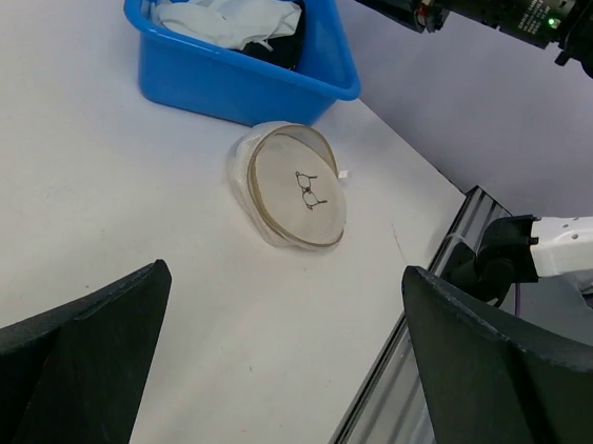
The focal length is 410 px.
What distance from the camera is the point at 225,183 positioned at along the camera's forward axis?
0.538m

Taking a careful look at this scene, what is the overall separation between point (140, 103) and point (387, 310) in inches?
16.87

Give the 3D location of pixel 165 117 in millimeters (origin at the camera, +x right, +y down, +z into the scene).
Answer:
(-175, -141, 555)

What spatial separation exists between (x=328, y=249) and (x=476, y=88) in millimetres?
425

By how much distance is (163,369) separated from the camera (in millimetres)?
385

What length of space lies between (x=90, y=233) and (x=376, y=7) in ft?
1.268

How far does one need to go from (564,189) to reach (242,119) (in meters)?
0.586

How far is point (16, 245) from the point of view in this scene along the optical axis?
0.386 metres

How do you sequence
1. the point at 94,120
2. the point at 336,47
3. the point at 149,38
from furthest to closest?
the point at 336,47 → the point at 94,120 → the point at 149,38

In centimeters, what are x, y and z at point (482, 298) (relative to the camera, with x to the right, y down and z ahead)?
(25.9, 10.6, 56.6)

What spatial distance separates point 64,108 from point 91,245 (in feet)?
0.621

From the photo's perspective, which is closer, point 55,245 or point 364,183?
point 55,245

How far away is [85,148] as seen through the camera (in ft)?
1.555

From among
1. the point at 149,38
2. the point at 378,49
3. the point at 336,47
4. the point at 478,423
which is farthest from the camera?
the point at 378,49

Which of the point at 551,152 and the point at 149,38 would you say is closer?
the point at 149,38

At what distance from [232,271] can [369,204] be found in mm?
268

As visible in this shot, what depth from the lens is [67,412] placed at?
87 millimetres

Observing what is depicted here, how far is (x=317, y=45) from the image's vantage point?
26.90 inches

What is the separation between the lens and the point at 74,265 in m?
0.400

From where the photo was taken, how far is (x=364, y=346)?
501mm

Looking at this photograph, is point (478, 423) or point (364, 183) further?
point (364, 183)

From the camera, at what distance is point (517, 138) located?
73.2 centimetres

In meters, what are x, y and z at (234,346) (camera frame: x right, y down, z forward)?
(-0.064, 0.130, 0.427)
